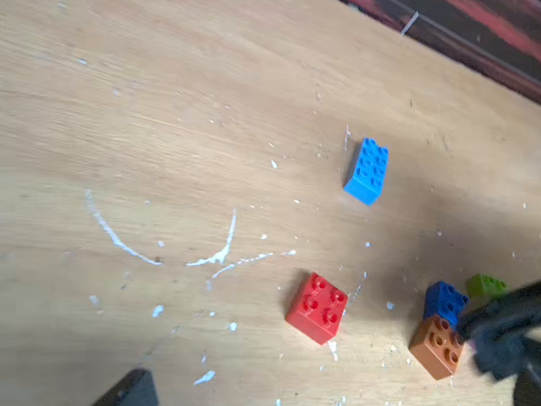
If the hand keeps moving straight where it points, how far until the fingertips are level with the orange square brick seen at [435, 347]? -> 13.2 centimetres
Would the tool's pointing direction hit within 4.6 centimetres of the small red lego brick seen at [315, 315]? (Y/N) -> N
does the gripper need to shift right to line up with the orange square brick seen at [435, 347]
(Y/N) -> Y
Guess how far the small red lego brick seen at [315, 315] is from the lens. -> 24.8 centimetres
